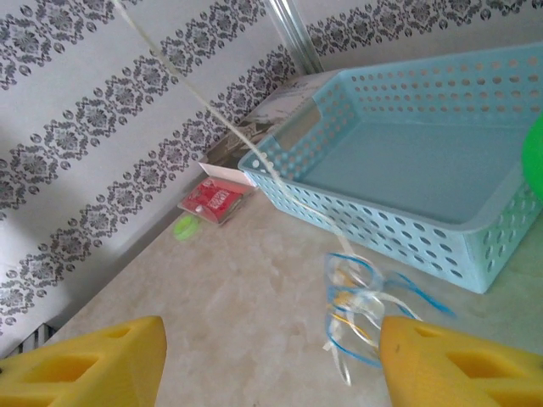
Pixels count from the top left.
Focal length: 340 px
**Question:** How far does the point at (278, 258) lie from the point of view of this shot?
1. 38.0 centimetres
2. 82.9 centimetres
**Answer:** 1.

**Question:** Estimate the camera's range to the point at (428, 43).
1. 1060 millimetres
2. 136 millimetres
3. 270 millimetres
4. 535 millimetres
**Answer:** 4.

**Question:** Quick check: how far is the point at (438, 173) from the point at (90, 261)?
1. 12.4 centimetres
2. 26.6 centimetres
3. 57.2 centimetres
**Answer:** 3.

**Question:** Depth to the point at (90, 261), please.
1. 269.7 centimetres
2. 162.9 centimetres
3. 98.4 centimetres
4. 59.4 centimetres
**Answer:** 4.

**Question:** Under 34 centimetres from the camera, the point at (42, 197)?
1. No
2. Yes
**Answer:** 1.

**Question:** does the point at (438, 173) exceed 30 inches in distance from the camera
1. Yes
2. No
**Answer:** 2.

